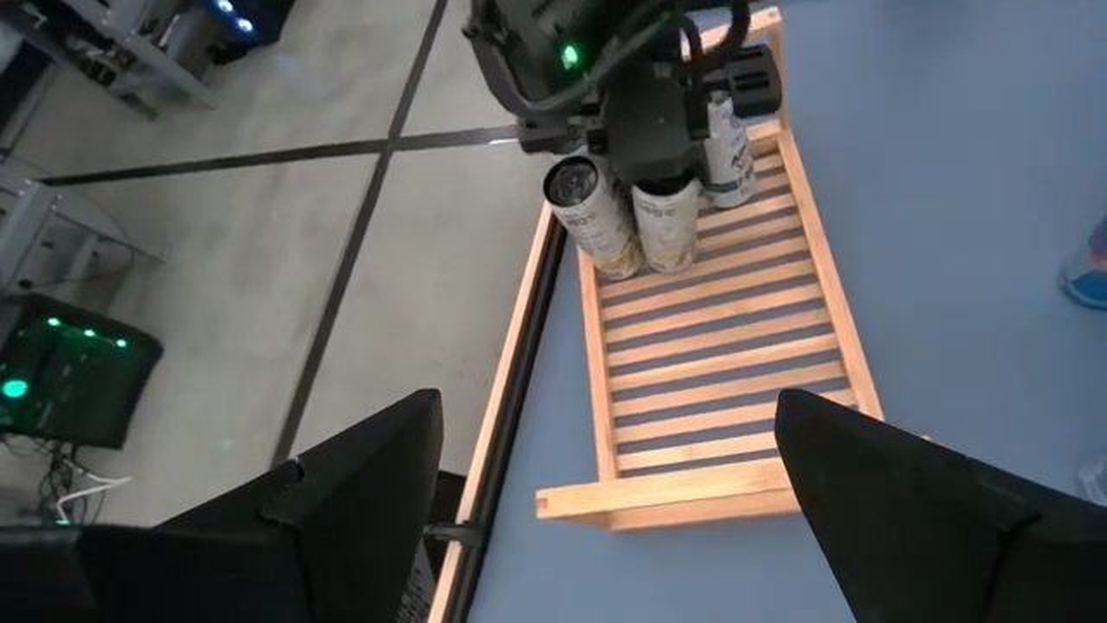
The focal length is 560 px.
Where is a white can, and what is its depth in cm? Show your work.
Position in the image: (666, 201)
Opposite edges: (639, 230), (695, 220)
Apparent size = √((695 - 639)² + (230 - 220)²) = 57 px
Real size ≈ 5.1 cm
Depth = focal length · real size / apparent size = 560 · 5.1 / 57 = 50.1 cm
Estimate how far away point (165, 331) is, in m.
2.486
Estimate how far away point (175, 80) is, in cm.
301.9
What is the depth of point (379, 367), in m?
1.882
